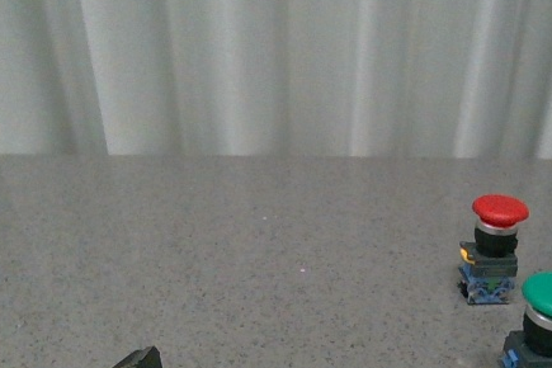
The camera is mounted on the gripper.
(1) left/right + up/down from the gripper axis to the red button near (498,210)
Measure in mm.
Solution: right 116 millimeters / down 82 millimeters
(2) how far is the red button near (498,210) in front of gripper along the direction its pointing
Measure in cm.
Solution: 23.7 centimeters
